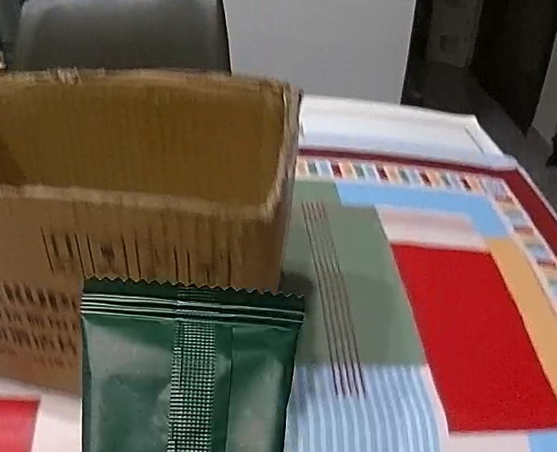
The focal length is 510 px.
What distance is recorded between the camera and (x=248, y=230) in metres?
0.191

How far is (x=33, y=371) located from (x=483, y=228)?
41.2 centimetres

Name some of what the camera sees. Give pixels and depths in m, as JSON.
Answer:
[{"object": "box", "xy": [37, 248], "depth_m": 0.207}, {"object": "dark green snack packet", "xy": [188, 448], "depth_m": 0.102}]

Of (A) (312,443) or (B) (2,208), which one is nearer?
(B) (2,208)

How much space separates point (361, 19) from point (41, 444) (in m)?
1.292

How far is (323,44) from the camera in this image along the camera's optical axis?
1.331 meters

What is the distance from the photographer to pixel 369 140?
600 millimetres

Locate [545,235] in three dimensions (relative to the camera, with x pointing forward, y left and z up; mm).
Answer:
(489, -280, 6)

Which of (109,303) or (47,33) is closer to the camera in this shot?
(109,303)

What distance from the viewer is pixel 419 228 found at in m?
0.464

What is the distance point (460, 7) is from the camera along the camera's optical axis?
312.0 centimetres

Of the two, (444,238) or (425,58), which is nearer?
(444,238)

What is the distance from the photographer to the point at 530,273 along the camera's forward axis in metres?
0.434

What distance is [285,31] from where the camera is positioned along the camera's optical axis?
4.278 feet

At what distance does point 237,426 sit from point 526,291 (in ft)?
1.246

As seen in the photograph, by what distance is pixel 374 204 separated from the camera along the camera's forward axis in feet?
1.598

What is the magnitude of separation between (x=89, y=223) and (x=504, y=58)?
3269mm

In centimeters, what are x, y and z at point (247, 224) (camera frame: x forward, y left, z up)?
(18.9, 1.1, 0.0)
